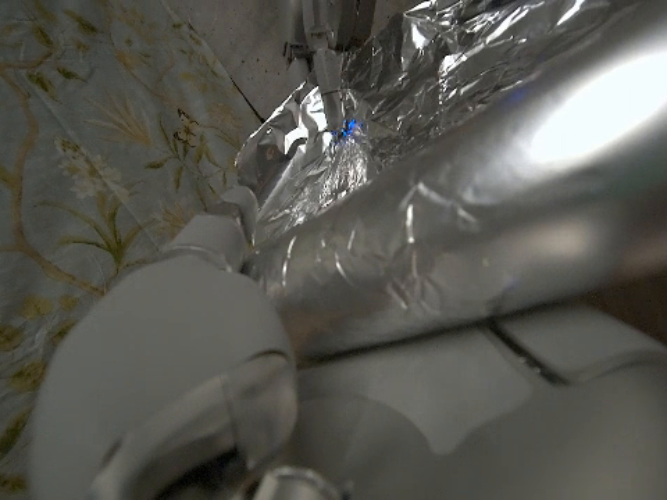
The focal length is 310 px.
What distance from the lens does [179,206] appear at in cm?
54.9

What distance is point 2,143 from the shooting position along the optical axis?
0.383m

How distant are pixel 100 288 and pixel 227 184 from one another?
1.037 ft

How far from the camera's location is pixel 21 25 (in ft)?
1.508

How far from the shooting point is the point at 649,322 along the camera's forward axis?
5.41 inches

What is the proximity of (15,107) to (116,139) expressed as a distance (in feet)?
0.370

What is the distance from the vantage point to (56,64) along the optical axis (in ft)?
1.565

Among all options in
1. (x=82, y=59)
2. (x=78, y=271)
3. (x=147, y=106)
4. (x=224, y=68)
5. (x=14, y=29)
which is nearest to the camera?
(x=78, y=271)

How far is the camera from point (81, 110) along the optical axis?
0.479 metres

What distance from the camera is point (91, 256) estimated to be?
41.4 cm

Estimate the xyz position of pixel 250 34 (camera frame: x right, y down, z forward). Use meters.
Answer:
(-0.226, -0.544, 0.866)

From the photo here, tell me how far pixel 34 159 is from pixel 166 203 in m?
0.164

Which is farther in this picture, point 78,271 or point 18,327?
point 78,271

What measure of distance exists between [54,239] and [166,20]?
0.578 meters

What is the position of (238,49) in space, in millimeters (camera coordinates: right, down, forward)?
(-266, -516, 885)

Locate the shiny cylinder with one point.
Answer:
(527, 209)

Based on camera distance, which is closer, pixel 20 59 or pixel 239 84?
pixel 20 59

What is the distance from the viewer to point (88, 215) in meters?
0.429
